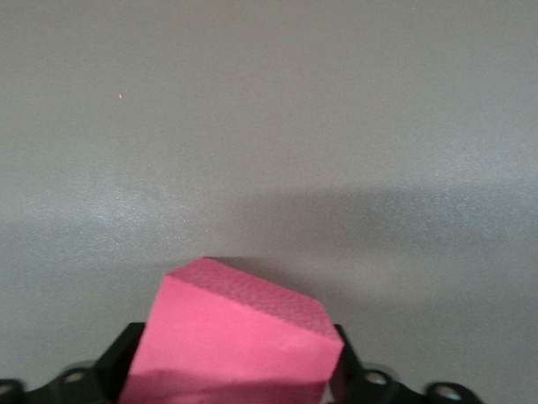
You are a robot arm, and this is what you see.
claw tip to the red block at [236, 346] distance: 6.7 cm.
